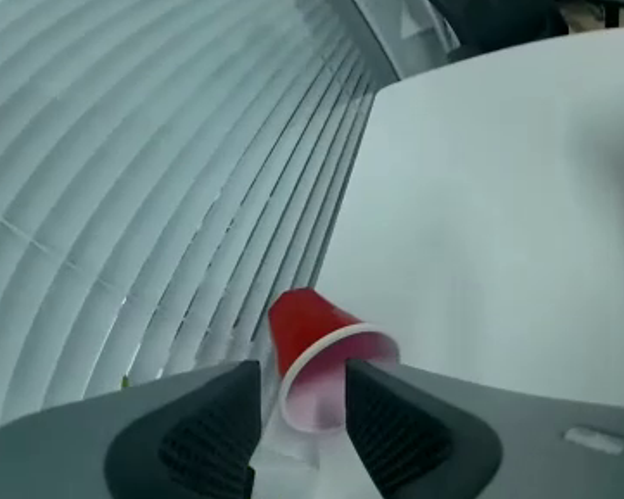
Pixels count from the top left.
**Question:** Out of the point at (x=467, y=356) and the point at (x=503, y=220), which one is the farther away?
**Answer:** the point at (x=503, y=220)

**Question:** Out of the point at (x=320, y=322) and the point at (x=484, y=57), which one is the farther away?
**Answer:** the point at (x=484, y=57)

**Question:** Out of the point at (x=348, y=468) and the point at (x=289, y=268), which one is the farther away?
**Answer:** the point at (x=289, y=268)

**Question:** Compute the depth of the point at (x=515, y=223) in camera coordinates.
**Answer:** approx. 14.9 cm

**Question:** dist the point at (x=320, y=322) to the point at (x=289, y=268)?
**Answer:** approx. 11.1 cm

